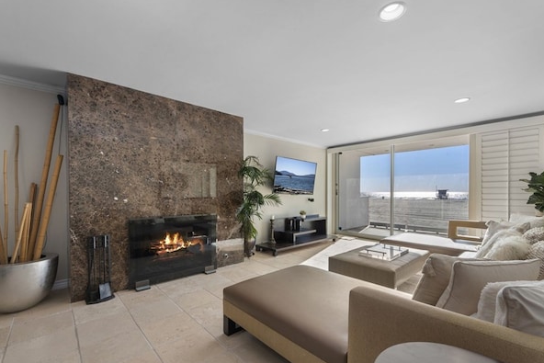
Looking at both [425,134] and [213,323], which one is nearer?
[213,323]

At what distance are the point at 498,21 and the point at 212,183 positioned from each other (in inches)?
134

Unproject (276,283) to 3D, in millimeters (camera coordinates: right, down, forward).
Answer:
(36, 825, 1887)

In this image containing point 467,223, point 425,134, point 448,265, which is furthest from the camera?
point 425,134

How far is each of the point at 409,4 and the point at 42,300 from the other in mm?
4192

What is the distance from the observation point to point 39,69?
2.42 m

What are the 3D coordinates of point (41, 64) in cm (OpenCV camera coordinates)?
(-222, -112, 234)

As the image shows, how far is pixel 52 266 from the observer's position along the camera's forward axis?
97.7 inches

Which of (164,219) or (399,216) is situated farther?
(399,216)

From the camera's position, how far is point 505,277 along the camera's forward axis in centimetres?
105

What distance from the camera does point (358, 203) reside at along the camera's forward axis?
240 inches

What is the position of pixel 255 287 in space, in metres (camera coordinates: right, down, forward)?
(-0.13, 0.83, 1.84)

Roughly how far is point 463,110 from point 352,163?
9.40 ft

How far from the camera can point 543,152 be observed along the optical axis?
349 centimetres

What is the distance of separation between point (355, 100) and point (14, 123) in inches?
156

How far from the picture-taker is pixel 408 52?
6.66ft

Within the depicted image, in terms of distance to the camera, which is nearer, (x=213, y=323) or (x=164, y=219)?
(x=213, y=323)

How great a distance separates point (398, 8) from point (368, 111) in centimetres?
210

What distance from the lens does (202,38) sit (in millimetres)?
1905

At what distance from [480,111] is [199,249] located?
4678mm

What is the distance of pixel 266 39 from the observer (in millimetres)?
1889

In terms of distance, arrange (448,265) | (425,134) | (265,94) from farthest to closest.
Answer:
(425,134) > (265,94) > (448,265)

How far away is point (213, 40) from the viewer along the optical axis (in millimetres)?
1939
